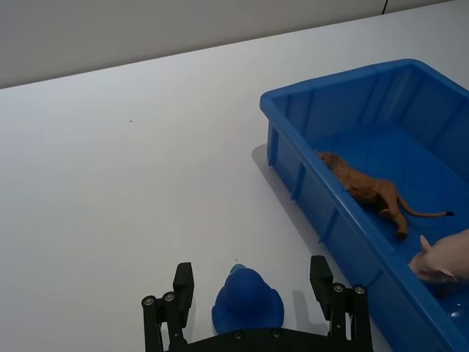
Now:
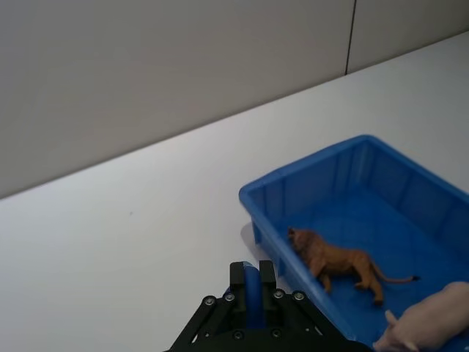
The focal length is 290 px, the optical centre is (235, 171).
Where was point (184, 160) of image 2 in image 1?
[194, 76]
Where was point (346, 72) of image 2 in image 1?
[384, 11]
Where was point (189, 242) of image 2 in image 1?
[194, 155]
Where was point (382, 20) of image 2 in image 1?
out of view
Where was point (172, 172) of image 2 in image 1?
[180, 86]
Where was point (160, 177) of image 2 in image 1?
[167, 90]
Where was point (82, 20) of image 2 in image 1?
out of view
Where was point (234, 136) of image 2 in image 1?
[252, 58]
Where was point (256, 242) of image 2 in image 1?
[269, 163]
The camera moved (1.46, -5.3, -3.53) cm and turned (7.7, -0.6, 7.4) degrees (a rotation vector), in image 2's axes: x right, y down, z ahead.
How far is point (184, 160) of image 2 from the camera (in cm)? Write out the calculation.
In image 1: (194, 76)
Lens distortion: small
Without the rotation = (194, 76) rotated by (-7.7, 0.6, -7.4) degrees = (189, 123)
Parallax in y = 123 - 160 = -37 px
Pixels from centre = 123 - 171 = -48 px
Depth = (focal length * move down - pixels from centre * move ahead) / parallax = (290 * (-5.3) - (-48) * (-3.53)) / (-37) = (-1537 - 169.44) / (-37) = -1706.44 / (-37) = 46.1 cm
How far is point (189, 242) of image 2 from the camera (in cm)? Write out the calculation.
In image 1: (194, 155)
Lens distortion: small
Without the rotation = (194, 155) rotated by (-7.7, 0.6, -7.4) degrees = (198, 199)
Parallax in y = 199 - 242 = -43 px
Pixels from centre = 199 - 171 = 28 px
Depth = (focal length * move down - pixels from centre * move ahead) / parallax = (290 * (-5.3) - 28 * (-3.53)) / (-43) = (-1537 - (-98.84)) / (-43) = -1438.16 / (-43) = 33.4 cm
